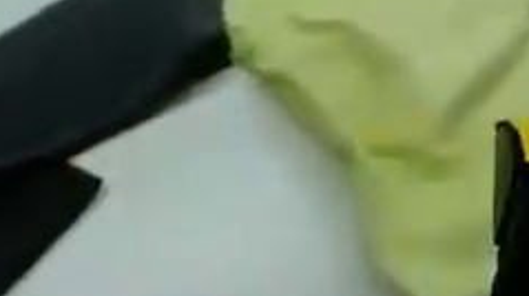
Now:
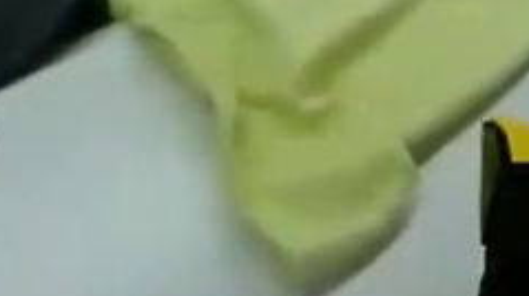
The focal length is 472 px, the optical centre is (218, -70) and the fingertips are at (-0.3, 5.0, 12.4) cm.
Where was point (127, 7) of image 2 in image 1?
[248, 50]
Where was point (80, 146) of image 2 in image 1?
[204, 200]
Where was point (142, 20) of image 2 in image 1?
[266, 65]
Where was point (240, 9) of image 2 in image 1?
[364, 52]
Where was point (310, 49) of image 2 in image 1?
[442, 94]
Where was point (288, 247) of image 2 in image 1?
out of view
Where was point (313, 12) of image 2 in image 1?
[437, 53]
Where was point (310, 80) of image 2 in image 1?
[443, 127]
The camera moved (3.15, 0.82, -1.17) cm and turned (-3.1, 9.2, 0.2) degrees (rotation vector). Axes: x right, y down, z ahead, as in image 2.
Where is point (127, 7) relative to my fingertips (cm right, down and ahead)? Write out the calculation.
Match in image 1: (248, 50)
Lens distortion: too large to triangulate
Depth ~ 29.3 cm
Right of the camera ~ -5.8 cm
Down from the camera ~ 4.9 cm
From the fingertips = (right, down, depth) - fingertips = (-5.8, 4.9, 29.3) - (-0.3, 5.0, 12.4) = (-5.5, -0.1, 16.9) cm
Would closing now pinch that exact spot? no
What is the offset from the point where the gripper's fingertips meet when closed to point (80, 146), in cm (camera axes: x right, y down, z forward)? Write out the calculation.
Match in image 1: (204, 200)
Lens distortion: too large to triangulate
Depth ~ 21.3 cm
Right of the camera ~ -7.0 cm
Down from the camera ~ 11.0 cm
From the fingertips = (right, down, depth) - fingertips = (-7.0, 11.0, 21.3) - (-0.3, 5.0, 12.4) = (-6.7, 6.0, 8.9) cm
Would closing now pinch that exact spot? no
